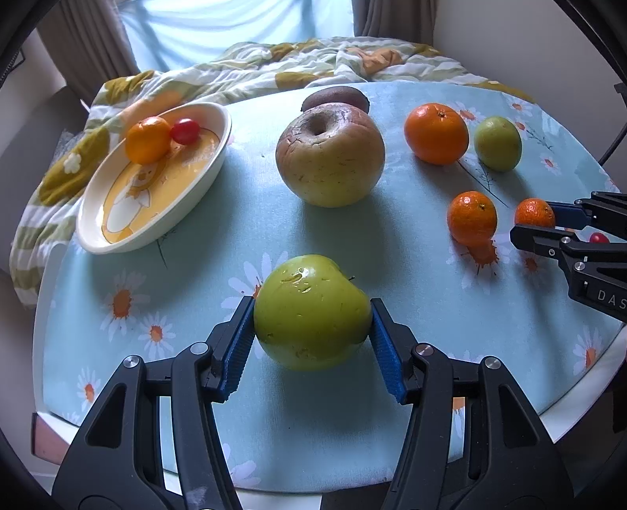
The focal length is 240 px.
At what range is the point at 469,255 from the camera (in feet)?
0.477

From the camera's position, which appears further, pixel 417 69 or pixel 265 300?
pixel 417 69

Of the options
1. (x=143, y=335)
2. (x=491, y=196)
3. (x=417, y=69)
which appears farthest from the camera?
(x=417, y=69)

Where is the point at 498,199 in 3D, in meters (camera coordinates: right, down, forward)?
(0.160, -0.045, 0.162)

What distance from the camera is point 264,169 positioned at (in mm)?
201

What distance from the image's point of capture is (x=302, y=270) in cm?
10.1

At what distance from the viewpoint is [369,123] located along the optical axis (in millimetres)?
128

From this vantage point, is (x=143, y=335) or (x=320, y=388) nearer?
(x=320, y=388)

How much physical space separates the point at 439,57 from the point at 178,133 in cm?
106.9

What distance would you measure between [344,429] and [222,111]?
0.273 metres

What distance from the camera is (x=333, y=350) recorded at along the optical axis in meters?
0.092

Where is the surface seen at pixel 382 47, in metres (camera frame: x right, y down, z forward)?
(0.307, -0.907, 0.751)

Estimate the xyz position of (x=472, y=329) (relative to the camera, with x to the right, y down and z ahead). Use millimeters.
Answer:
(99, 48, 124)

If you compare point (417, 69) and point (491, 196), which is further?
point (417, 69)

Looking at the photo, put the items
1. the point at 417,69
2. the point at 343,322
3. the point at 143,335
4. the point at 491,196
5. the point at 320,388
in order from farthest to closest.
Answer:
the point at 417,69, the point at 491,196, the point at 143,335, the point at 320,388, the point at 343,322

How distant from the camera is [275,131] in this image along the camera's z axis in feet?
0.741

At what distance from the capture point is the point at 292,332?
3.59 inches

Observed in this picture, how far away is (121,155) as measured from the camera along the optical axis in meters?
0.219

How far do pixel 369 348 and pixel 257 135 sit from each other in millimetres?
222

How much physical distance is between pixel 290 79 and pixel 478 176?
2.011 feet

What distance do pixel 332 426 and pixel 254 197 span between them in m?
0.171

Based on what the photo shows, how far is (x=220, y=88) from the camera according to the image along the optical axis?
0.642 meters

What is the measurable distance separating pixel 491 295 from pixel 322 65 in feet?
2.888
